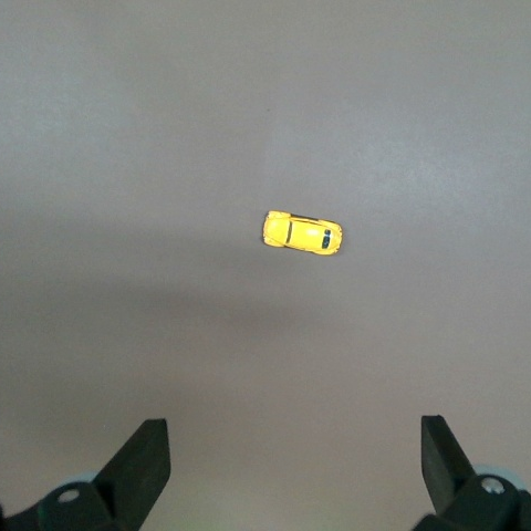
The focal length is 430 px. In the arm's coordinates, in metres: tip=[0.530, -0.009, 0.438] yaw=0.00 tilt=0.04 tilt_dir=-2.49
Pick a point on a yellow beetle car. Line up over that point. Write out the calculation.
Yellow beetle car: pixel (285, 229)
Where the gripper would land: (323, 265)
Error right in the image ≈ -0.050 m
Error up in the image ≈ 0.053 m
Image right, in the arm's axes = (cos(yaw), sin(yaw)) = (cos(0.00), sin(0.00)) = (1.000, 0.000)
Image up, in the arm's axes = (-sin(yaw), cos(yaw)) = (0.000, 1.000)
Move = error right × image right + error up × image up = -0.050 × (1.000, 0.000) + 0.053 × (0.000, 1.000) = (-0.050, 0.053) m
Target = tip + move = (0.530, -0.009) + (-0.050, 0.053) = (0.480, 0.044) m
Length of the move = √((-0.050)² + 0.053²) = 0.073 m
Lined up before the move (within 0.02 m)? 0.073 ≥ 0.02, so no
